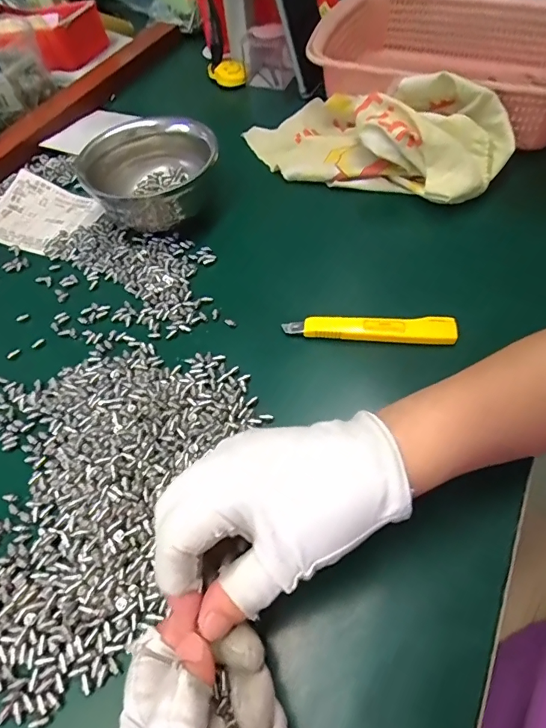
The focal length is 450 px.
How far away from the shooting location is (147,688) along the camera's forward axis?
0.655 ft

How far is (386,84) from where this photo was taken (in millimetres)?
427

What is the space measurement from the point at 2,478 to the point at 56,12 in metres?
0.636

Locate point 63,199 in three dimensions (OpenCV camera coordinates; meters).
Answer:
(-0.224, -0.176, 0.482)

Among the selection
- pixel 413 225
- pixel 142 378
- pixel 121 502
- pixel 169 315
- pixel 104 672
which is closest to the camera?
pixel 104 672

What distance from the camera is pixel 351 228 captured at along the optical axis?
0.493 metres

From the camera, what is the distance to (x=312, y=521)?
0.198 metres

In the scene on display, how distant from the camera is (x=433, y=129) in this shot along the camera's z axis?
40.2 centimetres

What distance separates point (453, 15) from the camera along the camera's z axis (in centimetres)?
55.3

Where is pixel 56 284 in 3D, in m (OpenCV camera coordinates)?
(-0.198, -0.073, 0.411)

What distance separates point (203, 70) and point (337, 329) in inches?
19.59

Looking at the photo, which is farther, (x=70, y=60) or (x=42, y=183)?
(x=70, y=60)

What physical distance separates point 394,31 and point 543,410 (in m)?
0.558

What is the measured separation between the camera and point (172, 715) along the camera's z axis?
172 millimetres

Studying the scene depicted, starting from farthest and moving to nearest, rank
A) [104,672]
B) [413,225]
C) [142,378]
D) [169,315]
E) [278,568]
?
[413,225] → [169,315] → [142,378] → [104,672] → [278,568]

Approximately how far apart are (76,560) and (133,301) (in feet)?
0.693

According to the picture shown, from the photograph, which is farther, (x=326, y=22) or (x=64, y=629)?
(x=326, y=22)

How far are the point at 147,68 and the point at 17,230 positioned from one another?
32.7 centimetres

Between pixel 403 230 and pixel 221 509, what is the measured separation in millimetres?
370

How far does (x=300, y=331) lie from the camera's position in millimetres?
351

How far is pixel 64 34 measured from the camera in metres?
0.580

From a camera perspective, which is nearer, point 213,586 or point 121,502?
point 213,586

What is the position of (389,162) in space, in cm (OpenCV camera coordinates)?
(11.2, -19.2, 43.0)
